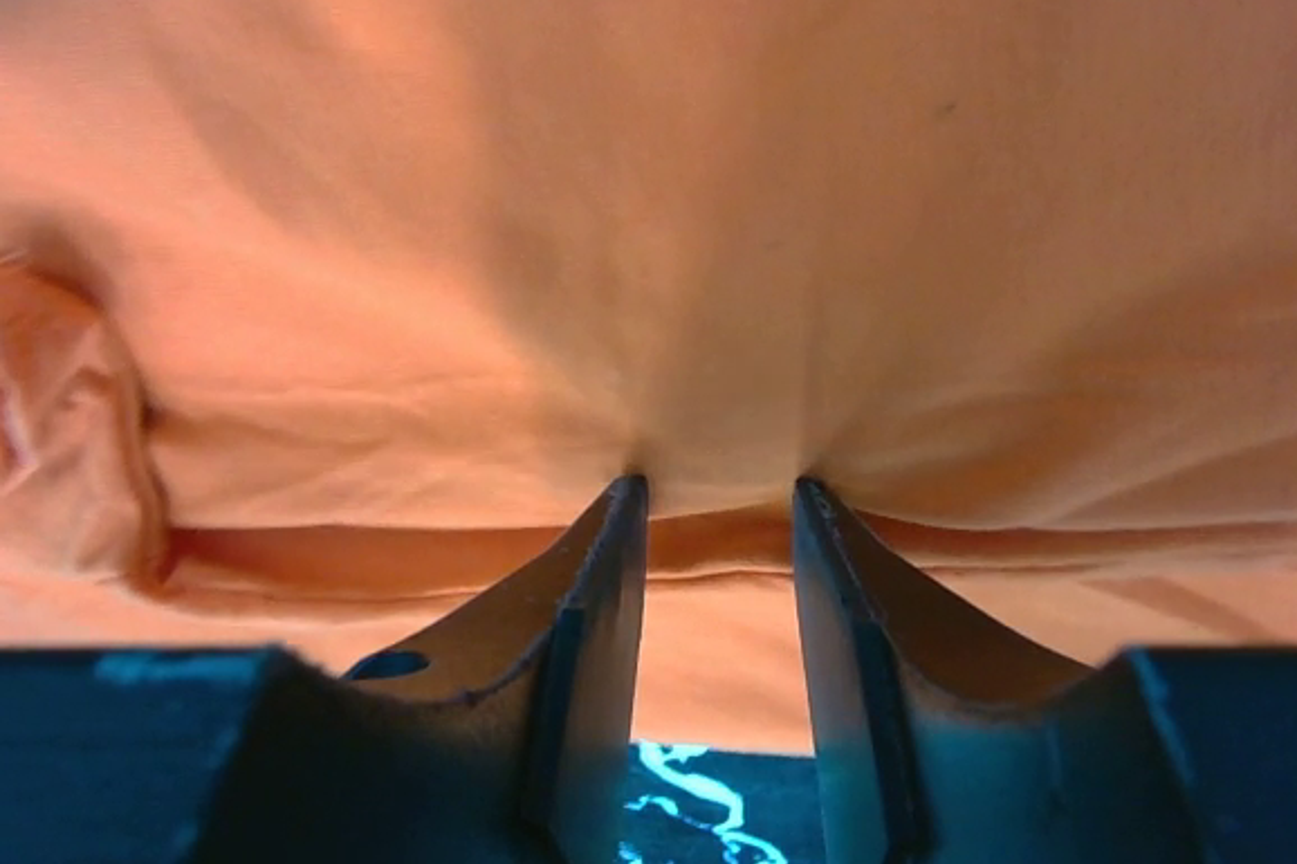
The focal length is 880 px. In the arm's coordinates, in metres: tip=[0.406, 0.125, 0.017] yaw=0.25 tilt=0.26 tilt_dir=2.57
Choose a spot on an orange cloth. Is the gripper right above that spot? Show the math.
Orange cloth: at (974, 182)
Where the gripper would land: (719, 485)
Gap right in the image ≈ 0.034 m
Gap up in the image ≈ 0.059 m
Image right, in the arm's axes = (cos(yaw), sin(yaw)) = (cos(0.25), sin(0.25)) = (0.969, 0.247)
Image up, in the arm's axes = (-sin(yaw), cos(yaw)) = (-0.247, 0.969)
Move = gap right · image right + gap up · image up = 0.034 · (0.969, 0.247) + 0.059 · (-0.247, 0.969) = (0.018, 0.066) m
Goal = tip + move = (0.406, 0.125) + (0.018, 0.066) = (0.424, 0.191) m
Length of the move = √(0.018² + 0.066²) = 0.068 m
Lined up (within 0.02 m)? 0.068 ≥ 0.02, so no
